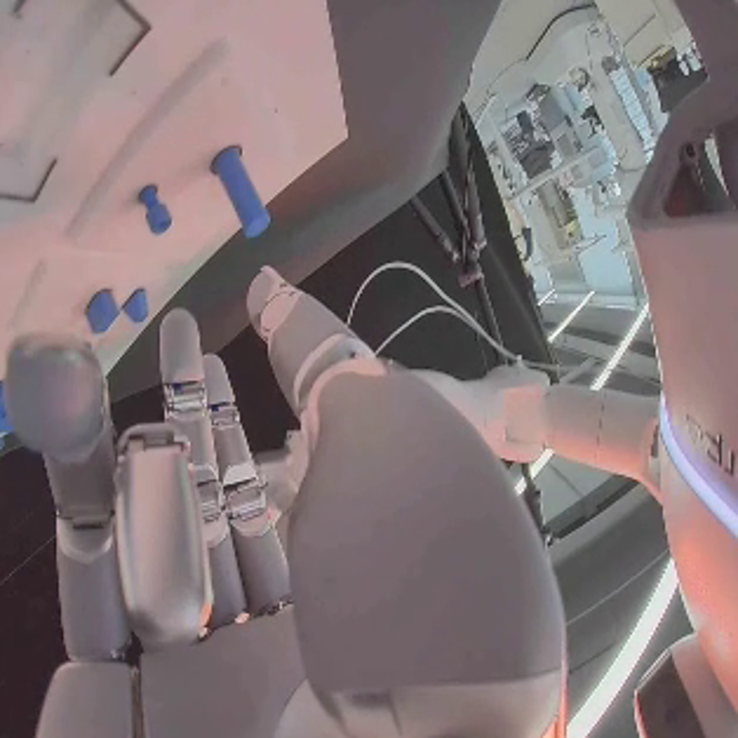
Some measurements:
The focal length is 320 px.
**More than 29 cm between the camera and the spot at x=450, y=208? Answer in JSON.**
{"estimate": true}

**Which one's nearer, the spot at x=74, y=264 or the spot at x=170, y=229? Answer in JSON.**
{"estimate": "spot at x=74, y=264"}

**Which one is farther, camera-wise: the spot at x=156, y=224 or the spot at x=400, y=172? Answer in JSON.**
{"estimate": "spot at x=400, y=172"}

**Say the depth of the spot at x=431, y=203. I need it in centimeters. Answer in JSON.**
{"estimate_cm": 69.5}

**Guess how far the spot at x=330, y=203 is from the lens. I need it in centimeters. Answer in JSON.**
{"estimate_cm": 38.4}

